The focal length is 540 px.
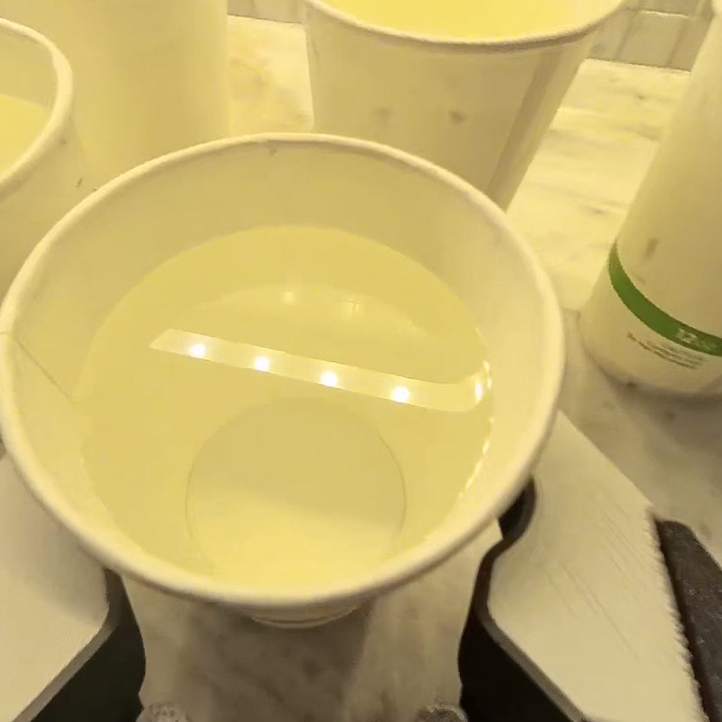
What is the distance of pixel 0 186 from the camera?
96 millimetres

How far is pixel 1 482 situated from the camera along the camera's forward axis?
0.086m

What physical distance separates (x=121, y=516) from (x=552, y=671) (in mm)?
68

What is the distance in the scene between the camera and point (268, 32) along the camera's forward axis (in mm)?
365

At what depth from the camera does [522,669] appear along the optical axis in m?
0.063

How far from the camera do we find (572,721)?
0.190 feet

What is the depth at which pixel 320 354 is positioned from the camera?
0.123 m

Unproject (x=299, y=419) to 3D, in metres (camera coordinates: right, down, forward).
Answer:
(-0.015, 0.014, 0.119)

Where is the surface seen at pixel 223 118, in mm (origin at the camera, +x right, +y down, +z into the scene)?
(-55, -91, 216)

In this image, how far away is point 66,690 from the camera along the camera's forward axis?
0.055m

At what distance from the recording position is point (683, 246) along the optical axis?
6.82 inches

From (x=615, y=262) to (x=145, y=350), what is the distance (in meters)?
0.167
